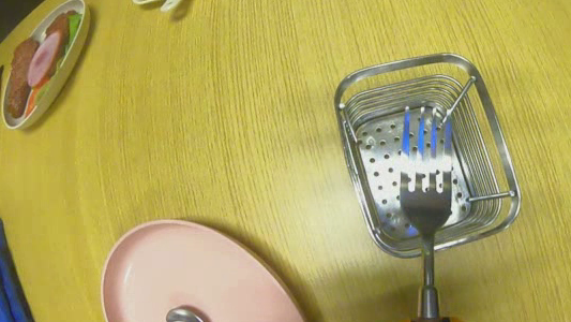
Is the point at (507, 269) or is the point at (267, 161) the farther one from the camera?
point at (267, 161)

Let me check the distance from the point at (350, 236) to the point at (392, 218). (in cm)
4.2

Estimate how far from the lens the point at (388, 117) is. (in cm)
26.2

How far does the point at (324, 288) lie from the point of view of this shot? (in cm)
25.7

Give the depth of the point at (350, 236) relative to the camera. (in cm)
26.1

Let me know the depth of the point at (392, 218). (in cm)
23.4

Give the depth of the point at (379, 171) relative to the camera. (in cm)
25.1

